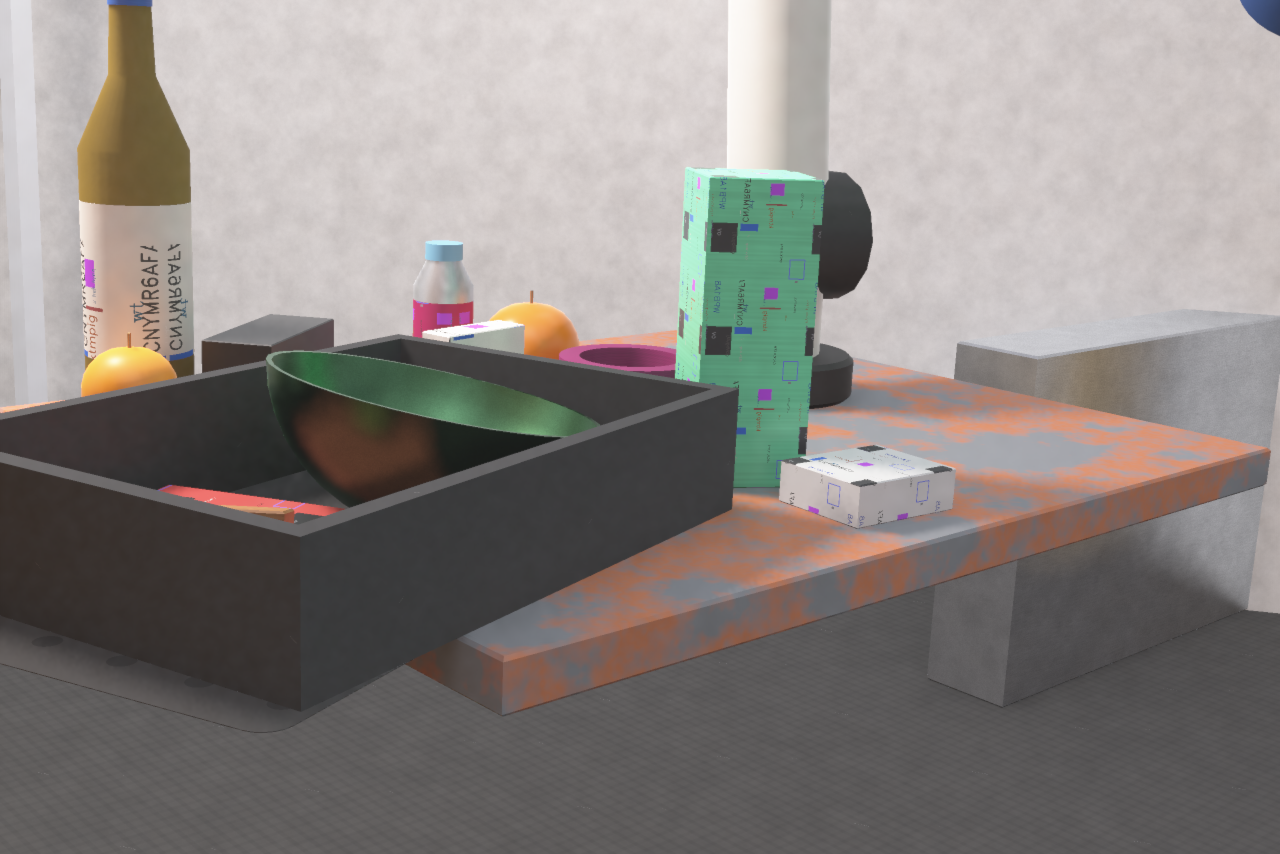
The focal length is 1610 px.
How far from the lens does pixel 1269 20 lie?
2.851 feet

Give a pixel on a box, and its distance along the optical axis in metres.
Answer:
[752,305], 0.999 metres

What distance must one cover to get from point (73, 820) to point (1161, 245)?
7.266ft

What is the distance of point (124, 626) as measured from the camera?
706 millimetres

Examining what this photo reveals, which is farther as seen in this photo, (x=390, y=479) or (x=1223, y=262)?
(x=1223, y=262)

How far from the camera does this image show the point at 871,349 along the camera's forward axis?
10.811 feet

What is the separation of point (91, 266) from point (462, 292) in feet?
0.945

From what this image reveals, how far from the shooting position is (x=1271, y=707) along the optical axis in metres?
2.766

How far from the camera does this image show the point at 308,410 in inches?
32.48

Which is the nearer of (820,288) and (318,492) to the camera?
(318,492)

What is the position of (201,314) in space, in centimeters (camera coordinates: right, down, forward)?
(-97.3, -25.0, 356.6)

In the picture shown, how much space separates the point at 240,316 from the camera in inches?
139.74

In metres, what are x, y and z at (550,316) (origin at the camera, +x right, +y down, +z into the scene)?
(-0.069, -0.086, 1.247)

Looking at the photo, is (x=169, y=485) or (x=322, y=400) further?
(x=169, y=485)

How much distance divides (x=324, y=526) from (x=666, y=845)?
5.361 ft

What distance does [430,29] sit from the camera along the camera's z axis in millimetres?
3328

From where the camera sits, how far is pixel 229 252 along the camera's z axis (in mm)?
3521

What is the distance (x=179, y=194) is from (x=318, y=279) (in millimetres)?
2403
